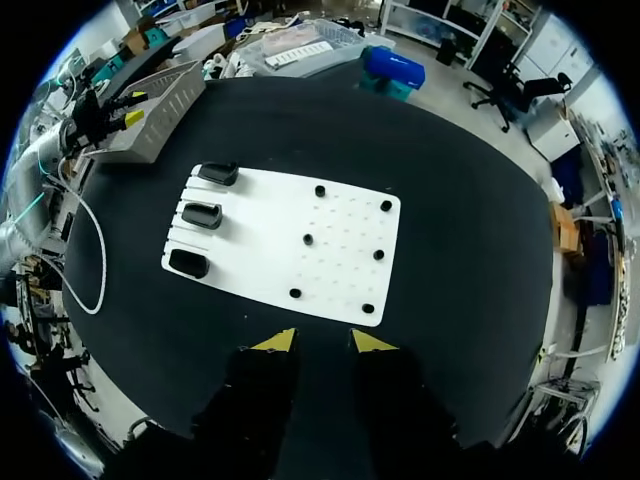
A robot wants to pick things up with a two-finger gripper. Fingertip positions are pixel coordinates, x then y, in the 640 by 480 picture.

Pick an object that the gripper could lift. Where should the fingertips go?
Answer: [[202, 237], [213, 201]]

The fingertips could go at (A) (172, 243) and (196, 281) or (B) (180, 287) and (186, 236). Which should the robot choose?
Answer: B

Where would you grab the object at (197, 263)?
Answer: [[190, 283], [200, 245]]

